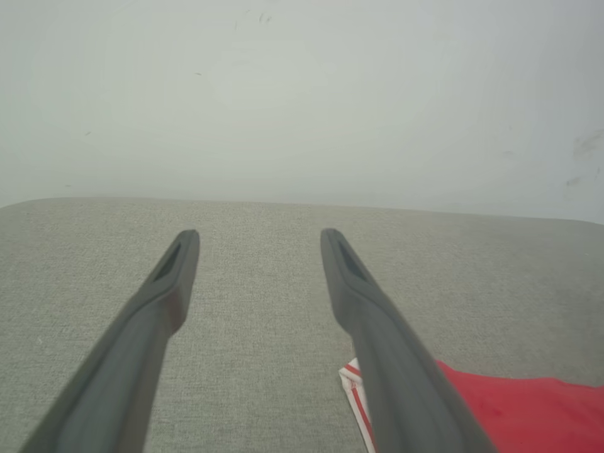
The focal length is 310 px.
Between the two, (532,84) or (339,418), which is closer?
(339,418)

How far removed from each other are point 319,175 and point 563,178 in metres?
0.572

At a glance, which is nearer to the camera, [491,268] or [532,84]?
[491,268]

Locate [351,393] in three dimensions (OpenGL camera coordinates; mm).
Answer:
(35, -120, -230)

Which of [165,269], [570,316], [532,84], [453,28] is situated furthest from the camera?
[532,84]

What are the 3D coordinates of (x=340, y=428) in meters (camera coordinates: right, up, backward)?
(0.025, -0.134, -0.212)

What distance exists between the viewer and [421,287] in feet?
1.125

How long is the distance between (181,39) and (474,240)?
1.778 feet

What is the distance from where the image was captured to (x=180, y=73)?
19.82 inches

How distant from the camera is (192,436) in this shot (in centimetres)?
19.1

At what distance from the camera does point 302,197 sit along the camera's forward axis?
66.7 centimetres

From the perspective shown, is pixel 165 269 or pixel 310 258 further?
pixel 310 258

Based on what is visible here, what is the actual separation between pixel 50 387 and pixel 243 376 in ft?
0.442

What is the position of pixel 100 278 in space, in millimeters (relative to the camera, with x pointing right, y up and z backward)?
(-197, -51, -286)

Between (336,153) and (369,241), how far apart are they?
272mm

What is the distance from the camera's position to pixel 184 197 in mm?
624

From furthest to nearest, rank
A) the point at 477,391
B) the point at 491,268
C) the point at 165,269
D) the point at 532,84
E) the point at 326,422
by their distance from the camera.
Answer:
the point at 532,84 > the point at 491,268 > the point at 477,391 > the point at 326,422 > the point at 165,269

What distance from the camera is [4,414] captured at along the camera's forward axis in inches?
7.00

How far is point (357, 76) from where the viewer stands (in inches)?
21.79

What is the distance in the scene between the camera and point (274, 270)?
331 millimetres

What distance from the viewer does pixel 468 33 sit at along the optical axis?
54.6 centimetres

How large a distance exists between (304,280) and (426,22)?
19.43 inches

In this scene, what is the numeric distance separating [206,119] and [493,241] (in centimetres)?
50.2
